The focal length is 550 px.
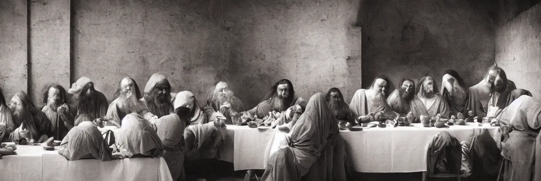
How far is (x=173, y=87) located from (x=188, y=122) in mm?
3240

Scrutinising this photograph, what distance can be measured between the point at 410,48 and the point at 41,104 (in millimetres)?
6598

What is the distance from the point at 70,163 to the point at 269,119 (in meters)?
3.11

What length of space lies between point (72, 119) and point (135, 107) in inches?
37.1

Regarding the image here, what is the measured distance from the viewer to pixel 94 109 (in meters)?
8.45

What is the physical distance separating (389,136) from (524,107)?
1.60 m

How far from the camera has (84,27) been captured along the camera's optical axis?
9.72 m

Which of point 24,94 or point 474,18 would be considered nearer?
point 24,94

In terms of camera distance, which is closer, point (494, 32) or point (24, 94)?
point (24, 94)

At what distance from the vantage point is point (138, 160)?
5290mm

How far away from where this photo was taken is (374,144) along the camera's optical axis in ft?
23.4

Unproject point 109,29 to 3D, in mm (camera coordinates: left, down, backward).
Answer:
(2873, -1091, -9811)

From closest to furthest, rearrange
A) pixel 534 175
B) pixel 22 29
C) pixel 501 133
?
pixel 534 175 → pixel 501 133 → pixel 22 29

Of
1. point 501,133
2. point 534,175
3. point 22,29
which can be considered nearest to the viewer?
point 534,175

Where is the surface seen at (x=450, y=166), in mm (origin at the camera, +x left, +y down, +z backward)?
(-2293, 961, -7137)

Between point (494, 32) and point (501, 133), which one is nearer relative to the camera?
point (501, 133)

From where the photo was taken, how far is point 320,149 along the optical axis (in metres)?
6.57

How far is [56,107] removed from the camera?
27.1 ft

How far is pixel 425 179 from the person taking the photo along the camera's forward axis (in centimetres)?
713

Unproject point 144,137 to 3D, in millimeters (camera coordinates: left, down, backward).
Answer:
(1197, 445, -5207)

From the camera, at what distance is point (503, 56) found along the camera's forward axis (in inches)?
385

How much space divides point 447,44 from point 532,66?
1783 mm

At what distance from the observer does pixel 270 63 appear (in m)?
10.1
